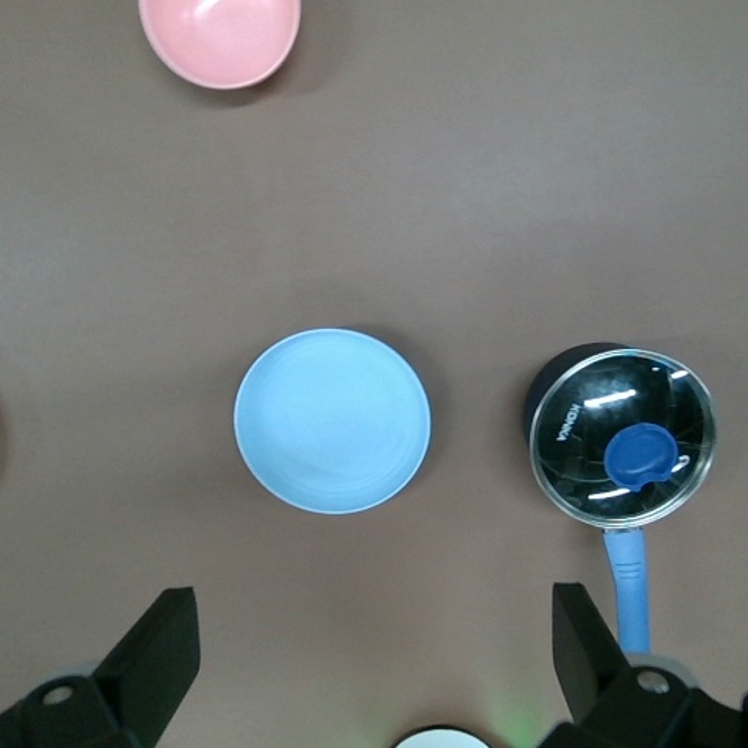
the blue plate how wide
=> Roughly 20.1 cm.
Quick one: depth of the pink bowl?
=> 56.9 cm or so.
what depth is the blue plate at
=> 63.8 cm.
